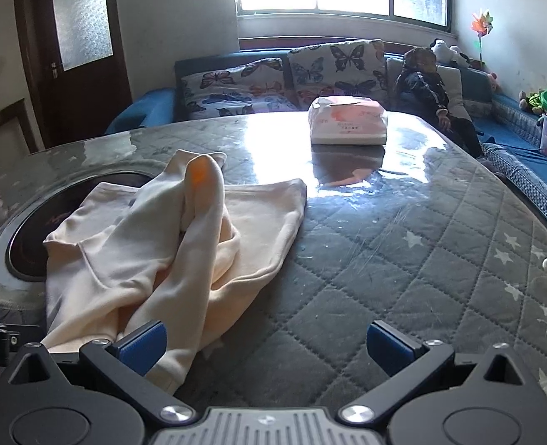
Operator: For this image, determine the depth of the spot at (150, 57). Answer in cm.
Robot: 170 centimetres
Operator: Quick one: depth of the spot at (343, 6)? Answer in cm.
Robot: 219 centimetres
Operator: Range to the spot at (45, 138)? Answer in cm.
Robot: 188 centimetres
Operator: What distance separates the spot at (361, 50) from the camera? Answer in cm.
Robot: 162 centimetres
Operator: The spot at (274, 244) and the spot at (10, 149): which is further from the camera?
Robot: The spot at (10, 149)
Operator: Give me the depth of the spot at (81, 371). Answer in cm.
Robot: 7 centimetres
